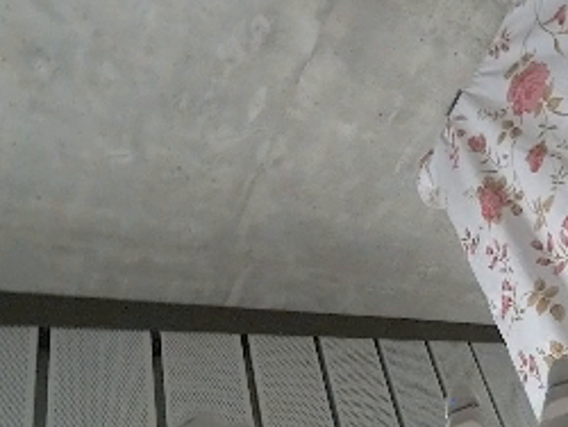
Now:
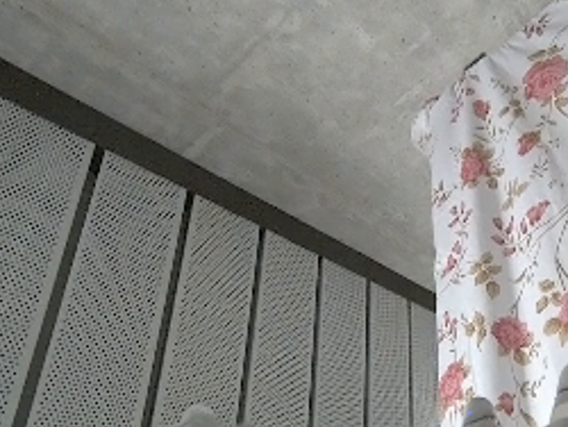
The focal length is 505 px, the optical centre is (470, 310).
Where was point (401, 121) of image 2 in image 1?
[404, 186]
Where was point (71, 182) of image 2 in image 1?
[141, 370]
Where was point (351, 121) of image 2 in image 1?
[359, 207]
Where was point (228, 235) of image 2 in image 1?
[288, 356]
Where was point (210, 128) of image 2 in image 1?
[240, 271]
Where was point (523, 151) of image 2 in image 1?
[535, 166]
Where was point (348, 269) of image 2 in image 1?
[405, 339]
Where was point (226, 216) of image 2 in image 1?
[281, 341]
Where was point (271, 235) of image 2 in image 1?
[325, 339]
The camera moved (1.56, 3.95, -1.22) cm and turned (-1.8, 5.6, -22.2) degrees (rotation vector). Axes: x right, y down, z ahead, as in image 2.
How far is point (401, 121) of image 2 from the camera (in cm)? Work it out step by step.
In image 1: (404, 186)
Lens distortion: small, but non-square pixels can throw off triangulation
Estimated depth ≈ 122.0 cm
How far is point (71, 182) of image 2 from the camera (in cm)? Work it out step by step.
In image 1: (141, 370)
Lens distortion: small, but non-square pixels can throw off triangulation
Estimated depth ≈ 107.4 cm
